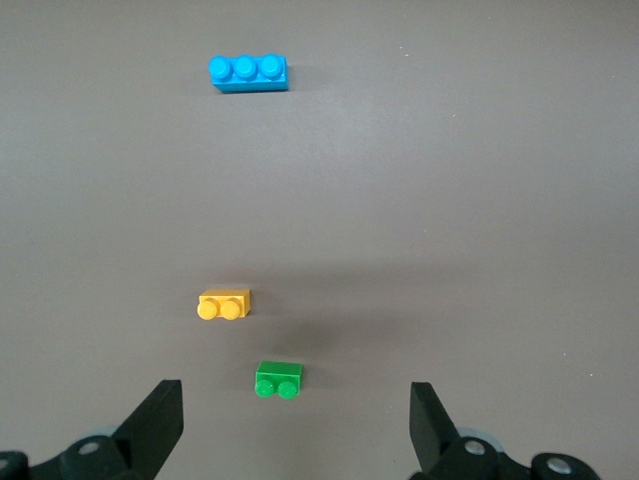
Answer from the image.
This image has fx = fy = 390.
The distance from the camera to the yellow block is 515 mm.
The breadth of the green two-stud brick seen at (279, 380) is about 65 mm.
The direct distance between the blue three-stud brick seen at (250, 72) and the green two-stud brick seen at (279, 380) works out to 406 mm.
